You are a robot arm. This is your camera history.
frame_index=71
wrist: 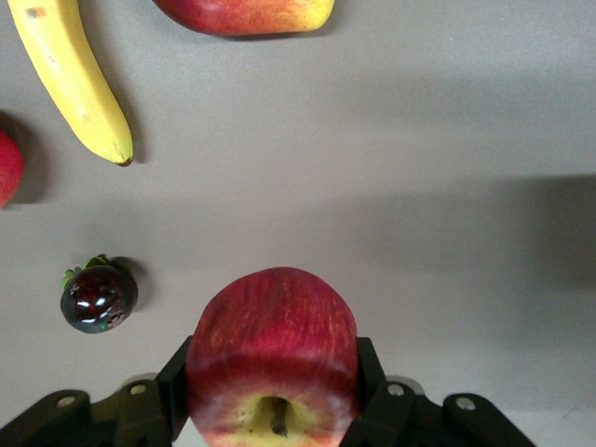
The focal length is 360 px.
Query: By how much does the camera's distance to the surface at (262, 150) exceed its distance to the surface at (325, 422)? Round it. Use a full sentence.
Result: From the camera, the surface at (262, 150) is more distant than the surface at (325, 422) by 0.17 m.
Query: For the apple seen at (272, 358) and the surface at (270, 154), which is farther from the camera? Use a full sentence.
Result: In this photo, of the apple seen at (272, 358) and the surface at (270, 154), the more distant one is the surface at (270, 154).
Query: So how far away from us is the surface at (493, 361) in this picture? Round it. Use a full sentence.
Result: The picture puts the surface at (493, 361) at a depth of 0.37 m.
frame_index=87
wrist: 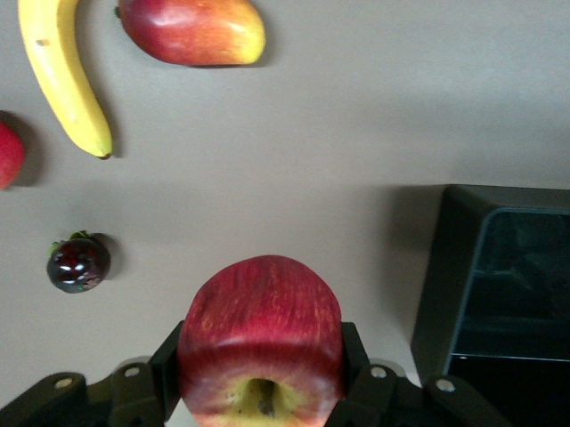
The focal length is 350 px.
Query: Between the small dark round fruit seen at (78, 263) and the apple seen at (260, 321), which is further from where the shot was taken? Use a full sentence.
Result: Between the apple seen at (260, 321) and the small dark round fruit seen at (78, 263), the greater distance from the camera belongs to the small dark round fruit.
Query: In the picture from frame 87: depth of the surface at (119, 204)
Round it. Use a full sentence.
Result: The surface at (119, 204) appears at a camera distance of 0.38 m.
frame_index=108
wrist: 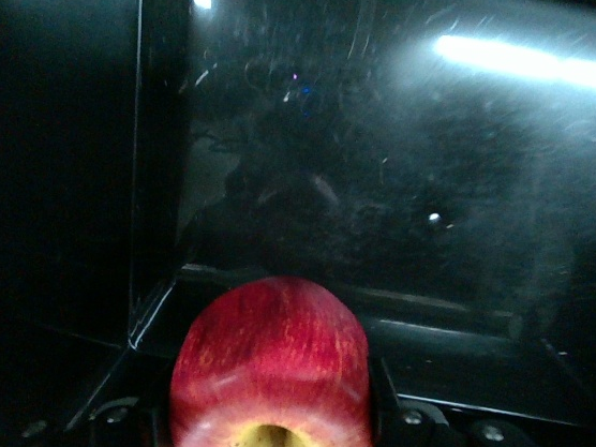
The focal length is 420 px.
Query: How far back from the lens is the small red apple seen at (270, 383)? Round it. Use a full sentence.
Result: The camera sees the small red apple seen at (270, 383) at a depth of 0.12 m.
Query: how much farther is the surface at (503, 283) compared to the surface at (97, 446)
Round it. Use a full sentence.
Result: The surface at (503, 283) sits deeper in the scene than the surface at (97, 446), by 0.12 m.
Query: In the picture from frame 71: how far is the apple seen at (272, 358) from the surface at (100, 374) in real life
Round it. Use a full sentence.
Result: The distance of the surface at (100, 374) from the apple seen at (272, 358) is about 0.37 m.
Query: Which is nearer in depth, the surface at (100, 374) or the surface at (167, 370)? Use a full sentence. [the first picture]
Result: Comparing the surface at (100, 374) with the surface at (167, 370), the nearer to the camera is the surface at (167, 370).
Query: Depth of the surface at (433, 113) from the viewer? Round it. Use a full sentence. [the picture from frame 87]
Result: The range from the camera to the surface at (433, 113) is 0.34 m.
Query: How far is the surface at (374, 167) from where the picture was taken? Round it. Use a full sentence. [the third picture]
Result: The distance from the camera to the surface at (374, 167) is 0.20 m.
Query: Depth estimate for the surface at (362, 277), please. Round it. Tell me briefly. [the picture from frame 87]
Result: The surface at (362, 277) sits 0.41 m from the camera.
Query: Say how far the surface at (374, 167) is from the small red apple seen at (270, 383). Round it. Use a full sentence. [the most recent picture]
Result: The distance from the surface at (374, 167) to the small red apple seen at (270, 383) is 0.12 m.
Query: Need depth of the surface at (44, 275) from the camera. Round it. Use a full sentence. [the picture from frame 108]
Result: The camera sees the surface at (44, 275) at a depth of 0.15 m.
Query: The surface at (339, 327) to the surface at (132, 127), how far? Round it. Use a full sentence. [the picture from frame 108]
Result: The Euclidean distance from the surface at (339, 327) to the surface at (132, 127) measures 0.13 m.
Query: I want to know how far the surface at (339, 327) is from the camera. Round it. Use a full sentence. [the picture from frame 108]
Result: The surface at (339, 327) lies at roughly 0.14 m from the camera.
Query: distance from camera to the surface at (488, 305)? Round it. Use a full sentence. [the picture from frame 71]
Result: The distance between the camera and the surface at (488, 305) comes out to 0.34 m.
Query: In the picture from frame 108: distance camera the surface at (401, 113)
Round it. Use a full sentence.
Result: Relative to the camera, the surface at (401, 113) sits at a depth of 0.19 m.
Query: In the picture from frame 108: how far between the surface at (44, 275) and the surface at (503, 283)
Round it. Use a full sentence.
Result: Measured point to point, the surface at (44, 275) and the surface at (503, 283) are 0.21 m apart.
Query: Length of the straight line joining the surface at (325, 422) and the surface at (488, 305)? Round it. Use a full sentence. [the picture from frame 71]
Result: The distance separating the surface at (325, 422) and the surface at (488, 305) is roughly 0.28 m.
